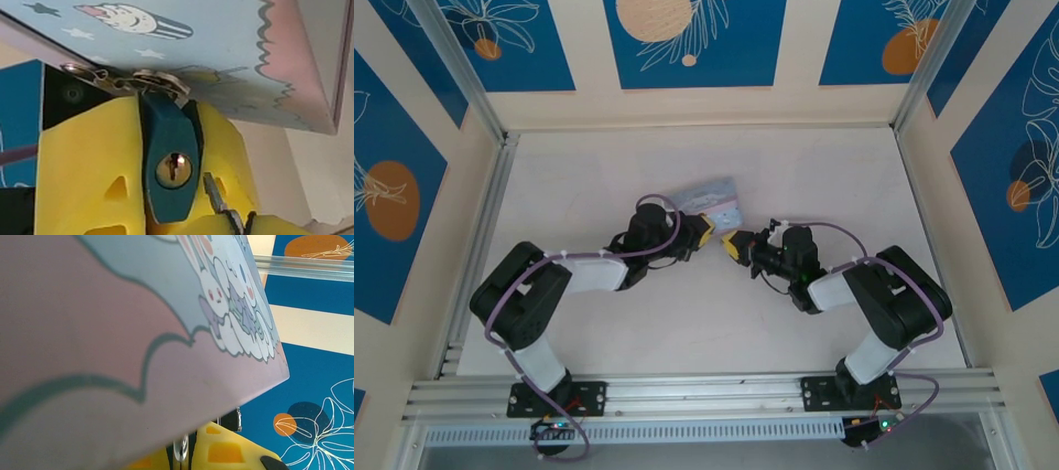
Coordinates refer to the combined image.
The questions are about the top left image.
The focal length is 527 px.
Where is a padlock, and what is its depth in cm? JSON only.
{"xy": [167, 146], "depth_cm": 11.6}
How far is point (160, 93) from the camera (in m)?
0.124
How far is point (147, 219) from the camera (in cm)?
12.4
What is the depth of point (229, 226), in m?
0.086
